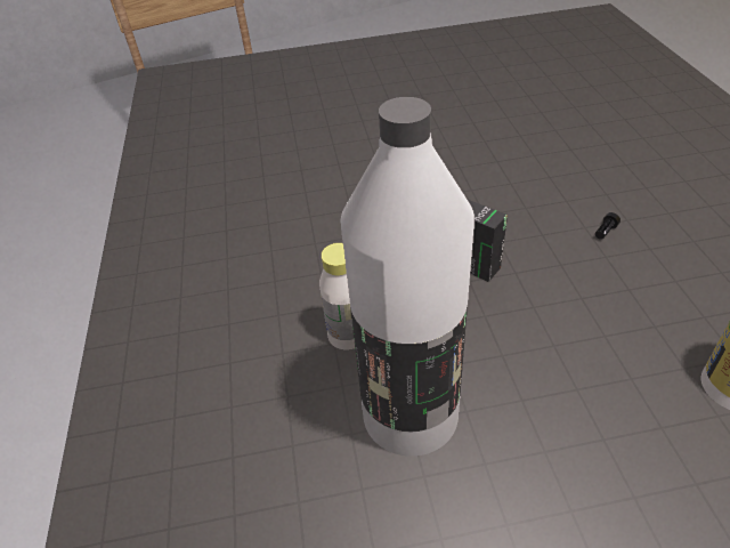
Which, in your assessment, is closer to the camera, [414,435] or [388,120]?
[388,120]

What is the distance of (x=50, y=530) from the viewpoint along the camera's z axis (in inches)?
19.81

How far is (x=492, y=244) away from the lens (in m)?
0.64

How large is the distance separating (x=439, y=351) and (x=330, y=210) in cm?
39.0

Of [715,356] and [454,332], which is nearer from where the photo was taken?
[454,332]

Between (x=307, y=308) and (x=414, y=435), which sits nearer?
(x=414, y=435)

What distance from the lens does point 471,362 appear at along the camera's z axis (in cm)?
59.9

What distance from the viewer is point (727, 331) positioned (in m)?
0.52

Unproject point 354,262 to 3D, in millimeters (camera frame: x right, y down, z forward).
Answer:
(-7, -8, 394)

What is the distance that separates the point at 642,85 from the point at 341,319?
0.69 meters

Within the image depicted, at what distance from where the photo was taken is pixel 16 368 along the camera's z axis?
181.2 cm

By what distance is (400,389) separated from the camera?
0.46 meters

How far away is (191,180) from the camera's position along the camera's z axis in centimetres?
85.6

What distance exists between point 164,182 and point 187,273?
204 millimetres

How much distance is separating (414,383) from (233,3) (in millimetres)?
1955

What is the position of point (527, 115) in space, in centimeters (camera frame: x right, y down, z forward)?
(24.8, -24.1, 92.4)

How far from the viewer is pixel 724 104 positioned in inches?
35.90
